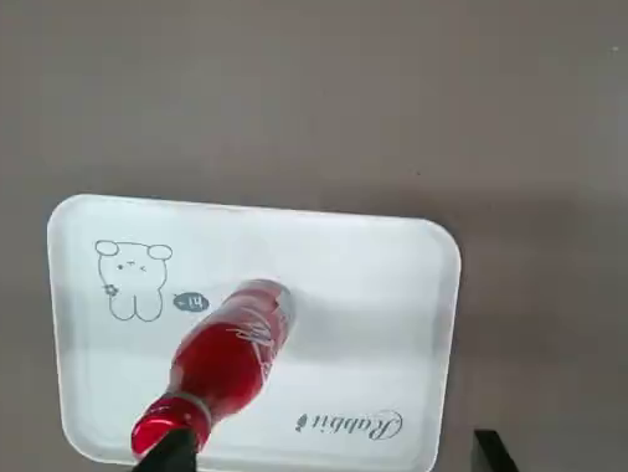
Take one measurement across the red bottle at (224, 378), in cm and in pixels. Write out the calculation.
Physical span ≈ 4.7 cm
Edges: (177, 352), (255, 396)
Span in pixels = sqrt((255 - 177)^2 + (396 - 352)^2) = 90 px
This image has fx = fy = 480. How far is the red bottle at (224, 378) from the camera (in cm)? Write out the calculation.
Distance = focal length * physical span / span in pixels = 480 * 4.7 / 90 = 25.1 cm
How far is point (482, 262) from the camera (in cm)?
36.4
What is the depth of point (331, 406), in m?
0.392
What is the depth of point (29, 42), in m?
0.335
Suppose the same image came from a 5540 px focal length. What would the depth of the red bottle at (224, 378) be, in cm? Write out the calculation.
Distance = focal length * physical span / span in pixels = 5540 * 4.7 / 90 = 289.3 cm
